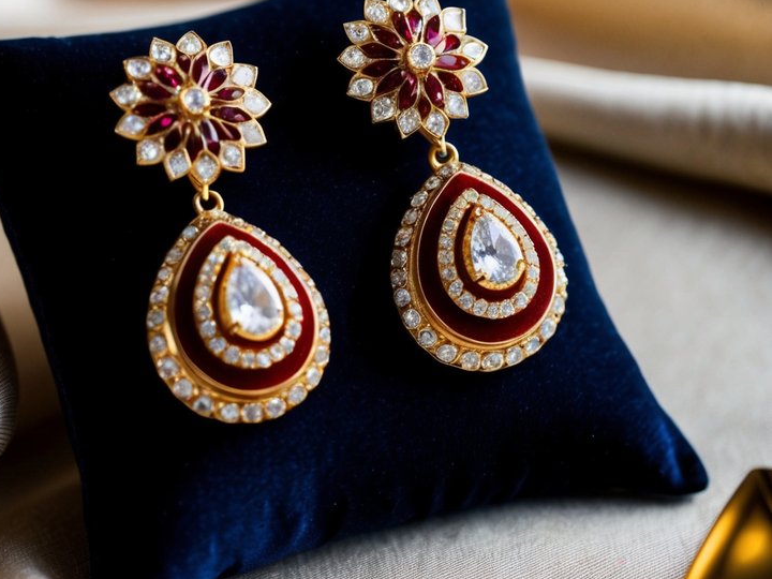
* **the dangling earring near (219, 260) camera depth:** 23 centimetres
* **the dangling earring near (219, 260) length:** 5 centimetres
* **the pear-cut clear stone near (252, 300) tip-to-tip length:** 1 centimetre
